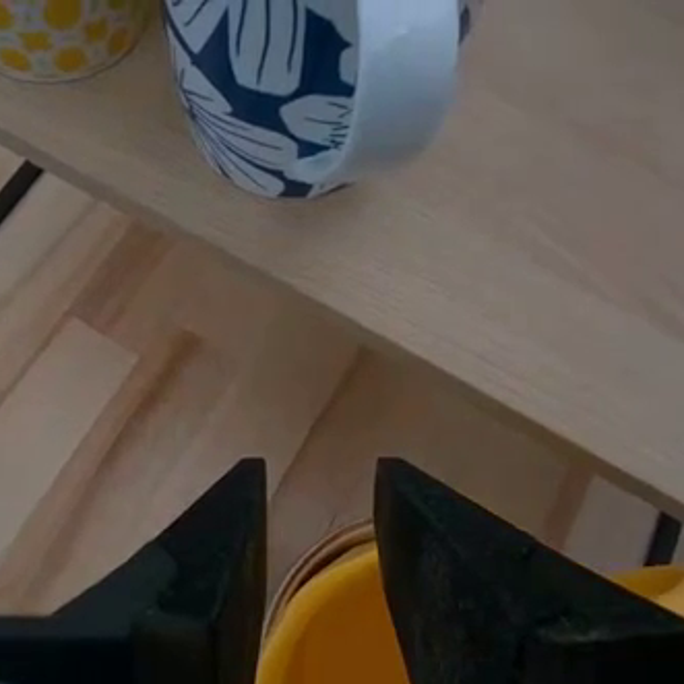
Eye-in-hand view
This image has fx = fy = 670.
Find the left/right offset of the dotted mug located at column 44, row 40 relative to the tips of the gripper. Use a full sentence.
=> To be in line with the dotted mug located at column 44, row 40, the fingertips should slide 79 mm to the left.
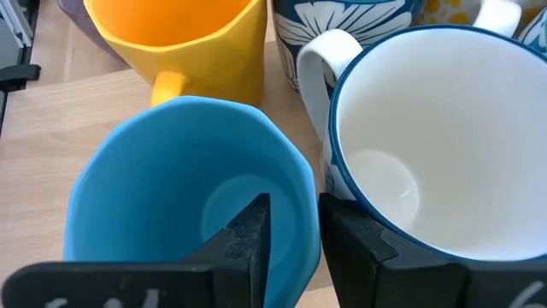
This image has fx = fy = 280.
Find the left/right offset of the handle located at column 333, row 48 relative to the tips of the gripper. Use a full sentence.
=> To be in line with the handle located at column 333, row 48, the fingertips should slide 15 mm to the right.
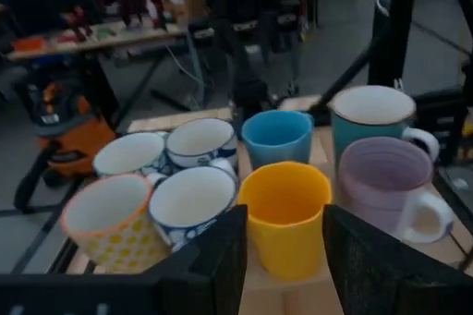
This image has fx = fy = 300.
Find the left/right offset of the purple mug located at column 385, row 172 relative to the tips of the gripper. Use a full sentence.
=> To be in line with the purple mug located at column 385, row 172, the fingertips should slide 110 mm to the right.
